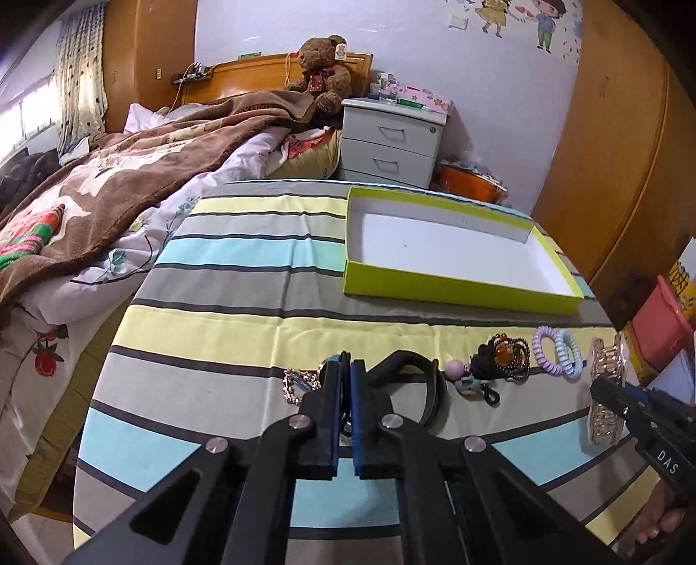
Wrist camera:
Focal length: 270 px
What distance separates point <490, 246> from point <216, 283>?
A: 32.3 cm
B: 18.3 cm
A

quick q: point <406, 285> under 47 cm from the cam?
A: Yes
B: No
A

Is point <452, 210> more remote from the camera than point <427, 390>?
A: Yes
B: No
A

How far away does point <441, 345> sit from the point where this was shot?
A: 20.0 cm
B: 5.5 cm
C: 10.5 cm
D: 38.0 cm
A

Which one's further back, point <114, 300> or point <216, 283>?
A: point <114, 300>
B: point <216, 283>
A

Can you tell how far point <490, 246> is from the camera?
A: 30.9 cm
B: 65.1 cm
A

